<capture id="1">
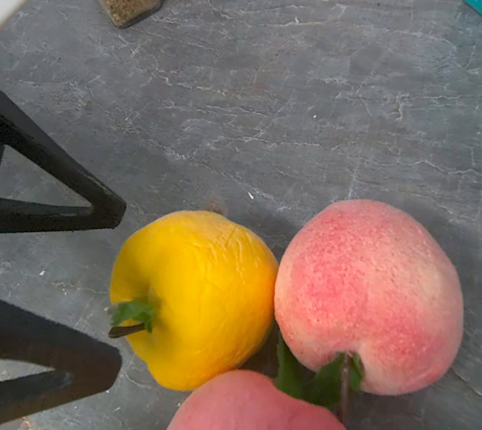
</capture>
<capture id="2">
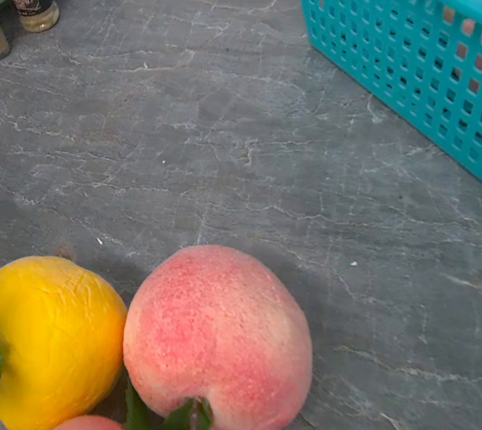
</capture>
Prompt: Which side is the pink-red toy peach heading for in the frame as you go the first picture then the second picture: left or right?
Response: Left.

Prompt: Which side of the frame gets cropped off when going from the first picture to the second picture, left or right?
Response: Left.

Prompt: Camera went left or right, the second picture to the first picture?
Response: Left.

